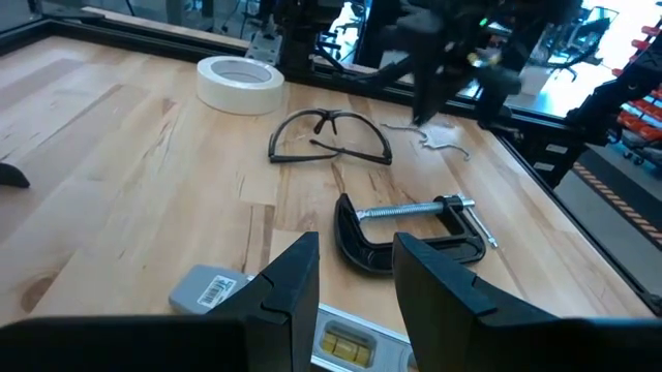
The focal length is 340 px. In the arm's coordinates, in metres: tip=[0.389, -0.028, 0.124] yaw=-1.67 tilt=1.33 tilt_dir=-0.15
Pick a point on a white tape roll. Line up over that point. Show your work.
White tape roll: pixel (240, 83)
Where the gripper would land: below the image
Error right in the image ~ -0.116 m
Error up in the image ~ 0.348 m
Image right, in the arm's axes = (cos(yaw), sin(yaw)) = (cos(-1.67), sin(-1.67)) = (-0.099, -0.995)
Image up, in the arm's axes = (-sin(yaw), cos(yaw)) = (0.995, -0.099)
Move = error right * image right + error up * image up = -0.116 * (-0.099, -0.995) + 0.348 * (0.995, -0.099) = (0.358, 0.081) m
New position = tip + move = (0.389, -0.028) + (0.358, 0.081) = (0.747, 0.053) m
Distance to move = sqrt(0.358**2 + 0.081**2) = 0.367 m
Already lined up (within 0.02 m)? 0.367 >= 0.02, so no
